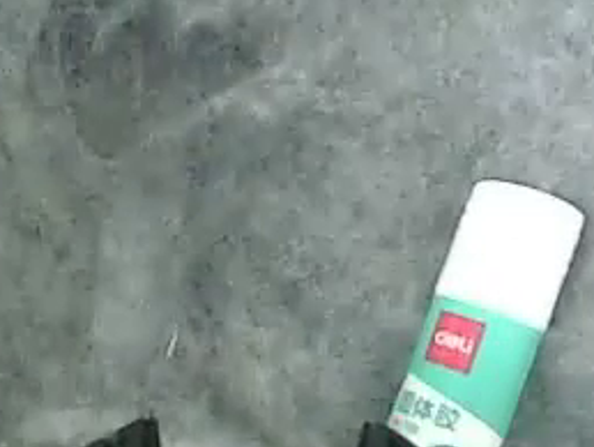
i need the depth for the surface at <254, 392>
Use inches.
7.7 in
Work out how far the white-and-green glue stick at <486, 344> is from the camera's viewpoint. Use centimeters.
18.2 cm
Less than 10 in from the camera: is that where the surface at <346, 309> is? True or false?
true
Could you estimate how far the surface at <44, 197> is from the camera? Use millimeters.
197 mm
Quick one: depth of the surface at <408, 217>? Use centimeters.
20.0 cm
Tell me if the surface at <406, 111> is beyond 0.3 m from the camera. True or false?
false
